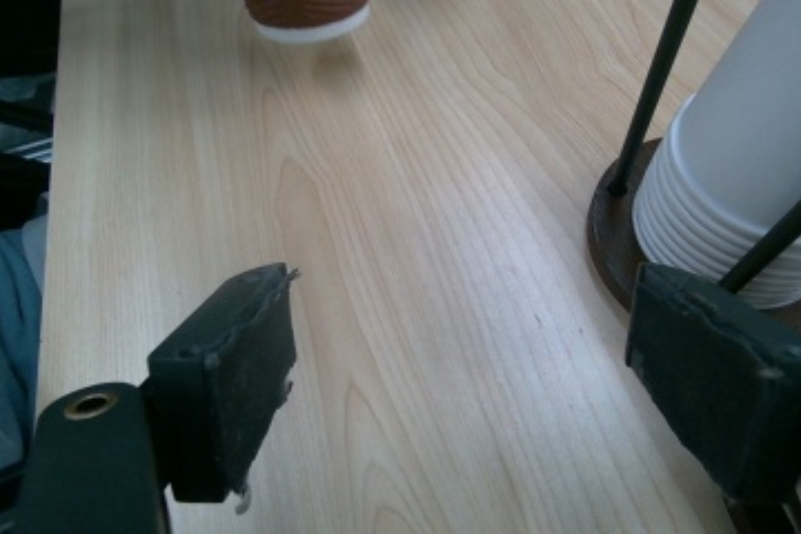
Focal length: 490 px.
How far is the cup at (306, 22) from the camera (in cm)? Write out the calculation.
Physical span ≈ 5.2 cm
Endpoints: (256, 22), (361, 22)
Span in pixels = 361 − 256 = 105 px
Depth = focal length × physical span / span in pixels = 490 × 5.2 / 105 = 24.3 cm
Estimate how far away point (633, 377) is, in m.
0.18
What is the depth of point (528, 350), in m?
0.19
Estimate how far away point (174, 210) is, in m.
0.24
